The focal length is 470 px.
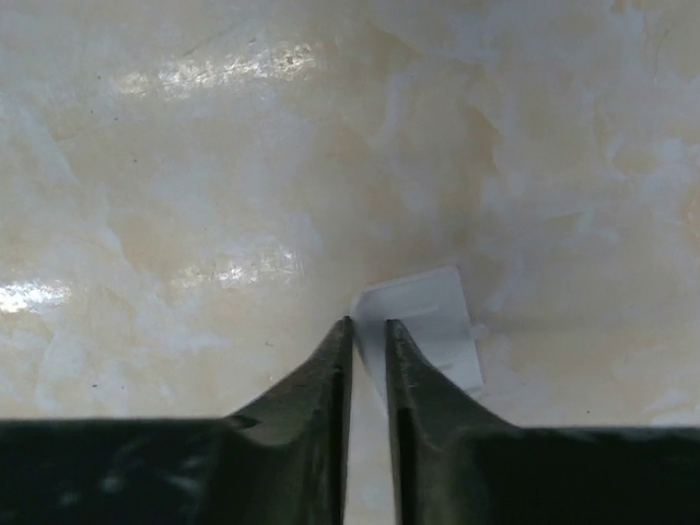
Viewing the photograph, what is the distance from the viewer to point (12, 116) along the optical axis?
0.130 metres

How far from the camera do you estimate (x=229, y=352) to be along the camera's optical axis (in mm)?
157

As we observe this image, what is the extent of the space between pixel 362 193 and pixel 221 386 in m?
0.083

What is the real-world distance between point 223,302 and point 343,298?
0.123 ft

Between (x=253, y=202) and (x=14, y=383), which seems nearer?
(x=253, y=202)

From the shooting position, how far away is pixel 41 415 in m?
0.170

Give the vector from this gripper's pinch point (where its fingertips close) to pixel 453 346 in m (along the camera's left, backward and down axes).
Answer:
(-0.028, -0.005, 0.006)

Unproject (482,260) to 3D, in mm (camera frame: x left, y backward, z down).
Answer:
(-41, -142, 0)

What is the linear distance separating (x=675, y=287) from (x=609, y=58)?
0.075 meters

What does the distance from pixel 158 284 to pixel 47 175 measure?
4.2cm

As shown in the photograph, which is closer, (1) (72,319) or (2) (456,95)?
(2) (456,95)

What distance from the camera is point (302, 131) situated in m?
0.129

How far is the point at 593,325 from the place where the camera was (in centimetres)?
14.9

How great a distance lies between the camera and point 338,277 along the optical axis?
0.145m

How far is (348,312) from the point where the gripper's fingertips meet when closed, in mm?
9

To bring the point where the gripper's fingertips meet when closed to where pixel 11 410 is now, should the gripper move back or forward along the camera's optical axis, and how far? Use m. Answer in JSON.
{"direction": "forward", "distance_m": 0.021}

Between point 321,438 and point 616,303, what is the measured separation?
11.8 cm

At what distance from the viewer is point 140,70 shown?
0.124m

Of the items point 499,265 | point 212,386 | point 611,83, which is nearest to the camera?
point 611,83

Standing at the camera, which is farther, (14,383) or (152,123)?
(14,383)

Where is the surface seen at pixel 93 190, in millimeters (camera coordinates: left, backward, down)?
(72, -137, -20)

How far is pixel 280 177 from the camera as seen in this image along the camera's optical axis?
134 mm

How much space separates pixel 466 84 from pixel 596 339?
0.093 m

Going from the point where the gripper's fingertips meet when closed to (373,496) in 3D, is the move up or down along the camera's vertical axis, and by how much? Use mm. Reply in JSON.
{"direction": "down", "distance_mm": 69}

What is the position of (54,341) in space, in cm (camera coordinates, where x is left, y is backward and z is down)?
(9.5, -15.8, 2.6)

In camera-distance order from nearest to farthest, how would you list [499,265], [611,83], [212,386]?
[611,83] < [499,265] < [212,386]

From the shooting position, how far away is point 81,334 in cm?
15.7
